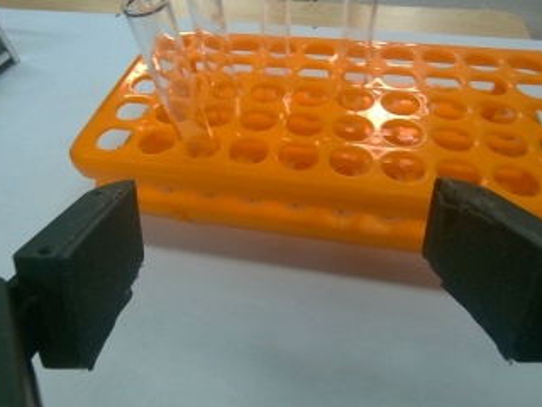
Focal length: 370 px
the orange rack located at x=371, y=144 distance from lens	17 cm
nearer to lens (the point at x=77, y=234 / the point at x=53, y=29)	the point at x=77, y=234
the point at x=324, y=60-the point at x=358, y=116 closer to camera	the point at x=358, y=116
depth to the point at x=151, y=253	19 cm
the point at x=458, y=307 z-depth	17 cm
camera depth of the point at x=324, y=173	16 cm
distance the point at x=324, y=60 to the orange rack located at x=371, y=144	8 cm
